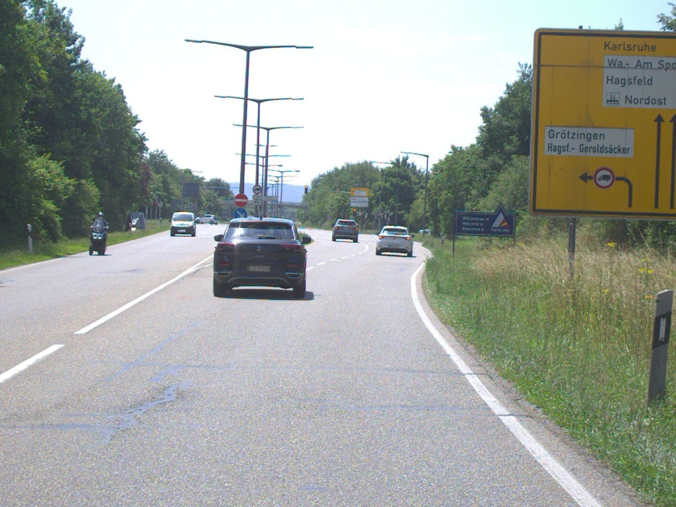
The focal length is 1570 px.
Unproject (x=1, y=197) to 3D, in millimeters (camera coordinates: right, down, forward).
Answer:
(-15231, -2509, 70925)

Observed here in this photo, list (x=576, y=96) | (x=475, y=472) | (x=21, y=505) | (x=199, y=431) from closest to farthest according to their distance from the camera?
(x=21, y=505)
(x=475, y=472)
(x=199, y=431)
(x=576, y=96)

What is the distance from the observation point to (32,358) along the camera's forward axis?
648 inches

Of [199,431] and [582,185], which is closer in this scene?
[199,431]

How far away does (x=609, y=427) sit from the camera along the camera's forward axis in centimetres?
1114

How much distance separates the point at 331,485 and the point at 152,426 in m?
2.82

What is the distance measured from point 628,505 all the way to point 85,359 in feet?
29.4

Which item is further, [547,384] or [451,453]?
[547,384]

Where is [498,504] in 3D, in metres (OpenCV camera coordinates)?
(0.87, 1.35, 8.54)

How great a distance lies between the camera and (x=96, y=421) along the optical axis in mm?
11526

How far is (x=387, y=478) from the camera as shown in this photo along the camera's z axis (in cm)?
934

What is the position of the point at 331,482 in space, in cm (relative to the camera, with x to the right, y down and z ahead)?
(-4, 131, 910)

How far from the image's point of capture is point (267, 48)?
67.6 m

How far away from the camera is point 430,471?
971 cm

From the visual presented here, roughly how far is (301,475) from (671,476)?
7.14 ft

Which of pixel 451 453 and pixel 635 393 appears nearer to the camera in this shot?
pixel 451 453

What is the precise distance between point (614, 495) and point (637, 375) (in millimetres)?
5860

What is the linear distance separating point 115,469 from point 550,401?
4863 millimetres

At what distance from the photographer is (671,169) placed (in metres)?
26.3

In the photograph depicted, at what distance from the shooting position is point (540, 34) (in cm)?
2625

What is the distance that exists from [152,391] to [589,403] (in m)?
3.79

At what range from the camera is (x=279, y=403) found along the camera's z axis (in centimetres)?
1299

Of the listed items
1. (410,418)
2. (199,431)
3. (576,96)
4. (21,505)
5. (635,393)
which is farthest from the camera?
(576,96)
